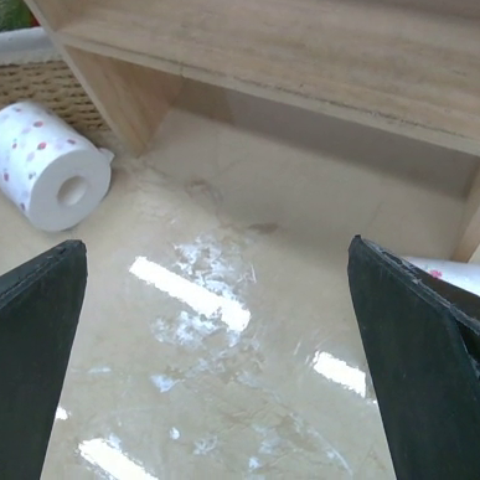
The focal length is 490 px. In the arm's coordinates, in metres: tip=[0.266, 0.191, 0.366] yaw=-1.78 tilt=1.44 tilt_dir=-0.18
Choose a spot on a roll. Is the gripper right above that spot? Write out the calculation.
Roll: pixel (48, 169)
Where the gripper would land: (304, 412)
Error right in the image ≈ -0.234 m
Error up in the image ≈ 0.224 m
Image right, in the arm's axes = (cos(yaw), sin(yaw)) = (cos(-1.78), sin(-1.78)) = (-0.208, -0.978)
Image up, in the arm's axes = (-sin(yaw), cos(yaw)) = (0.978, -0.208)
Move = error right · image right + error up · image up = -0.234 · (-0.208, -0.978) + 0.224 · (0.978, -0.208) = (0.268, 0.182) m
Goal = tip + move = (0.266, 0.191) + (0.268, 0.182) = (0.534, 0.373) m
Distance to move = √(0.268² + 0.182²) = 0.324 m
Lined up (within 0.02 m)? 0.324 ≥ 0.02, so no
